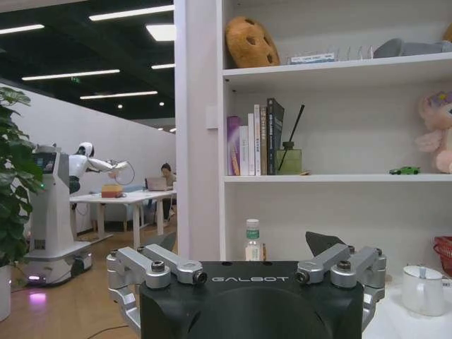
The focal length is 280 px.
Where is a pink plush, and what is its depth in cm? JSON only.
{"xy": [435, 107], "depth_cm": 91.2}
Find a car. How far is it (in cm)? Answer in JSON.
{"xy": [407, 169], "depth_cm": 81.6}
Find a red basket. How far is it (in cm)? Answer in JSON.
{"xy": [440, 240], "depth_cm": 94.6}
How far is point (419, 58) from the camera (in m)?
0.781
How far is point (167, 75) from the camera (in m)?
6.175
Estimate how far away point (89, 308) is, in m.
2.183
